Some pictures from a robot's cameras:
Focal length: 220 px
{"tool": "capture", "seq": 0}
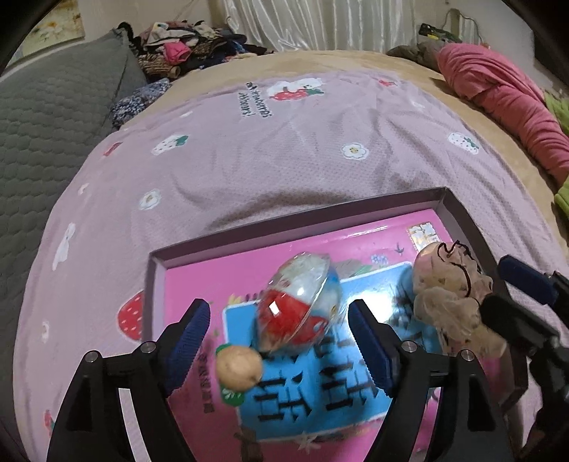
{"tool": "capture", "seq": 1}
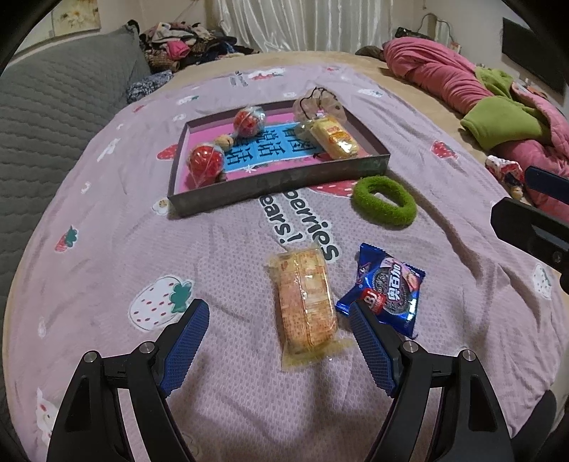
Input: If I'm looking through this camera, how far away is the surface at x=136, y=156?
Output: about 0.356 m
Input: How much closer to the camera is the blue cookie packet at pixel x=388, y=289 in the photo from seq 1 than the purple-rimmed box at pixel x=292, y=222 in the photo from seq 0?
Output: 0.031 m
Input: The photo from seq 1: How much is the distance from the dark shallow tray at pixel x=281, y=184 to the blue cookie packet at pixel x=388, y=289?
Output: about 0.176 m
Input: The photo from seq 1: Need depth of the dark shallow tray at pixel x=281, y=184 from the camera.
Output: about 0.266 m
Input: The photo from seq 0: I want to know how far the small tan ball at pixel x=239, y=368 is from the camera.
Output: about 0.123 m
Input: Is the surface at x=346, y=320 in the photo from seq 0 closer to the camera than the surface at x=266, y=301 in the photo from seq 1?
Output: yes
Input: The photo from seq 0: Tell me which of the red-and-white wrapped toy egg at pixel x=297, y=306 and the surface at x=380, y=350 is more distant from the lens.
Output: the red-and-white wrapped toy egg at pixel x=297, y=306
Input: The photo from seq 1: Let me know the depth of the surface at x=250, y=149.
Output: about 0.326 m
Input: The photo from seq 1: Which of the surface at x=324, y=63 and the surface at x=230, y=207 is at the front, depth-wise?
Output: the surface at x=230, y=207
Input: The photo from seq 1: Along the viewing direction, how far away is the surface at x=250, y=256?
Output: about 0.215 m
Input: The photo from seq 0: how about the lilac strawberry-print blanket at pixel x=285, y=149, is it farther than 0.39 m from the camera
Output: no
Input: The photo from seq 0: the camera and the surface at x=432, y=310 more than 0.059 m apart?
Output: yes
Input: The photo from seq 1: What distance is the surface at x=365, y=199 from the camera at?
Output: about 0.224 m
